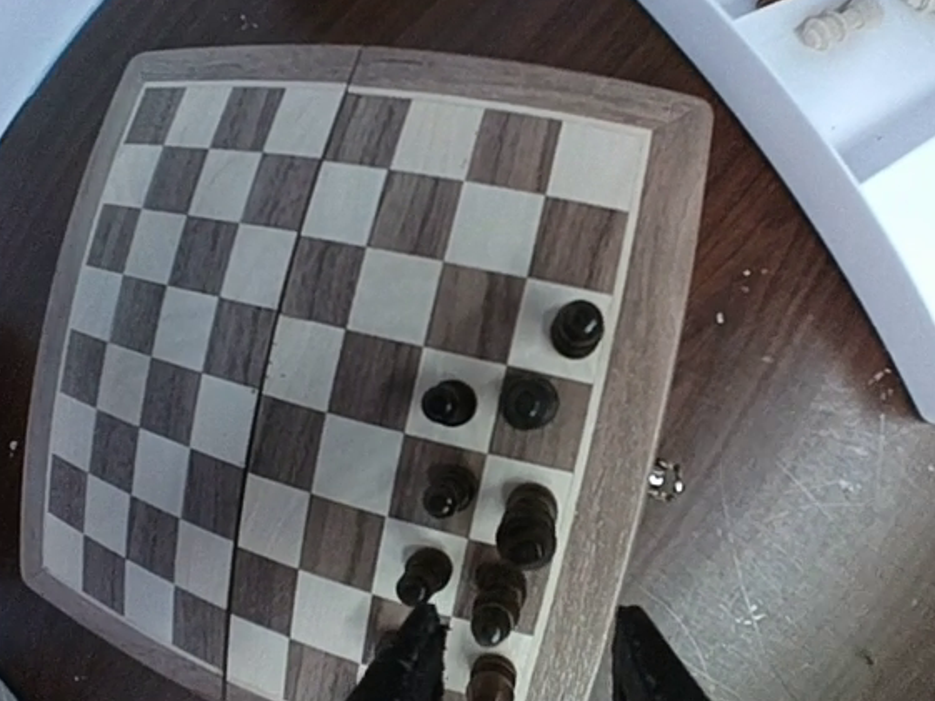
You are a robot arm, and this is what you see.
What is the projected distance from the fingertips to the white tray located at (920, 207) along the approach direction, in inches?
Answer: 5.8 in
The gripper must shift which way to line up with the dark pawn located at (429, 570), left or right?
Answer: Left
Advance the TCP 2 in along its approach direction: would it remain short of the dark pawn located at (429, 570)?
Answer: Yes
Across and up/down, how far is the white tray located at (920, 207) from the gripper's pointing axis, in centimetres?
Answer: 17.3 cm to the right / 5.8 cm up
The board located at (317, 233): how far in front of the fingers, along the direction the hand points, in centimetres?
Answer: 13.4 cm
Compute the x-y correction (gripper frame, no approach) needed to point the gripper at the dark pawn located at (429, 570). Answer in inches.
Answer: 1.3 in to the left / 2.0 in down
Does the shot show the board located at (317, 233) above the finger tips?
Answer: Yes
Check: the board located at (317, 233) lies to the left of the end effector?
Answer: Yes
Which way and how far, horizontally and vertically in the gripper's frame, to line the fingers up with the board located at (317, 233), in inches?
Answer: 3.1 in to the left / 1.6 in up
